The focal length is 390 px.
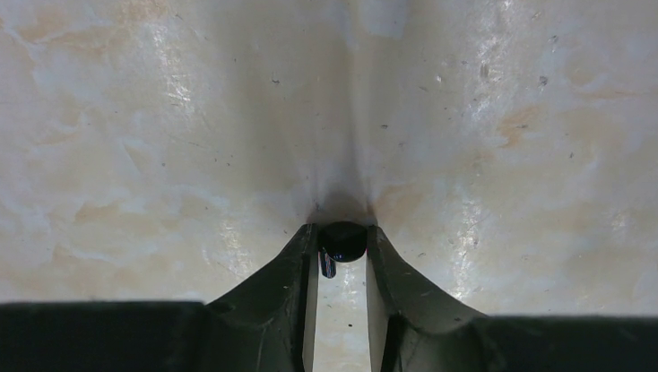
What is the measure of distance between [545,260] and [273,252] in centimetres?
11.1

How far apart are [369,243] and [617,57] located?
0.294ft

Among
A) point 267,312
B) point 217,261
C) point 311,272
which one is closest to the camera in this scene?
point 267,312

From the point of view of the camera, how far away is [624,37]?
0.102m

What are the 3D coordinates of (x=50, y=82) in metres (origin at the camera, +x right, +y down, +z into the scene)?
(-0.085, -0.032, 0.119)

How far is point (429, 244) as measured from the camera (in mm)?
152

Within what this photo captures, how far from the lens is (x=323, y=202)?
0.142 m

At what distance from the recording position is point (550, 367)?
0.031 meters

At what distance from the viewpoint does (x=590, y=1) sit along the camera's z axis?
0.318ft

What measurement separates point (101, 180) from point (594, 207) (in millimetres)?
179

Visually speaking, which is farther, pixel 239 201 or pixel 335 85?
pixel 239 201

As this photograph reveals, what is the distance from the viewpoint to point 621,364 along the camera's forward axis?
0.031 metres

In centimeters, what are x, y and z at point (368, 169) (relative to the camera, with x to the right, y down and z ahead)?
(1.4, -0.6, 13.3)

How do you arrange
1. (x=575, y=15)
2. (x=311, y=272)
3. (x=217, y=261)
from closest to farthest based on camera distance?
(x=575, y=15), (x=311, y=272), (x=217, y=261)

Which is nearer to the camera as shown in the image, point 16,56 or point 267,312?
point 267,312

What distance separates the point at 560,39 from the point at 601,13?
1.1cm

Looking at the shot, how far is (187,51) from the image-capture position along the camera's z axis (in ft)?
0.364

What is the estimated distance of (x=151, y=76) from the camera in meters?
0.116

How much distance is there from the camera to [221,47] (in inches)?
4.32

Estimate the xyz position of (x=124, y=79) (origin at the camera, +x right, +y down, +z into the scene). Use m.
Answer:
(-0.062, -0.032, 0.117)

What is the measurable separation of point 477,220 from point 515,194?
0.017 metres

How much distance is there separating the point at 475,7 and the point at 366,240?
85 mm

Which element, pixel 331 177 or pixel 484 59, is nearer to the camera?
pixel 484 59
